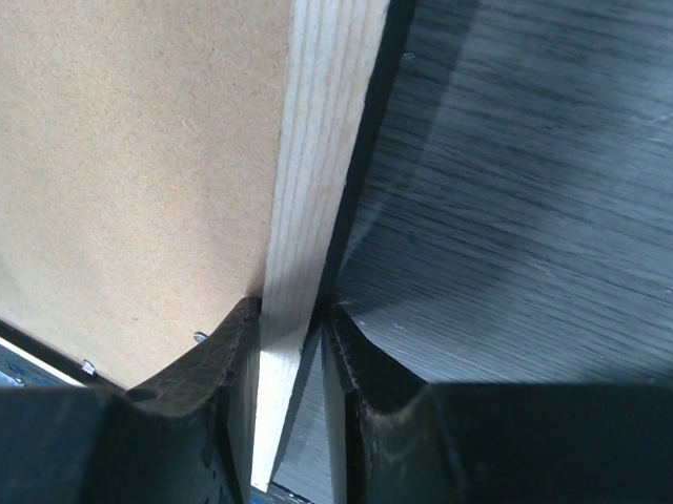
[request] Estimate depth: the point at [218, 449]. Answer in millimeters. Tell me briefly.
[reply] The point at [218, 449] sits about 71 millimetres away.
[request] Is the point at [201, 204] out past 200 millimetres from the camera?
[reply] Nope
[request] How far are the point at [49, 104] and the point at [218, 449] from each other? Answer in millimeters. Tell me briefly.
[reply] Estimated: 104 millimetres.
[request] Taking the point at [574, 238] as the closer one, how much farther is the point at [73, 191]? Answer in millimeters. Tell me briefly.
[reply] It's 45 millimetres farther away.
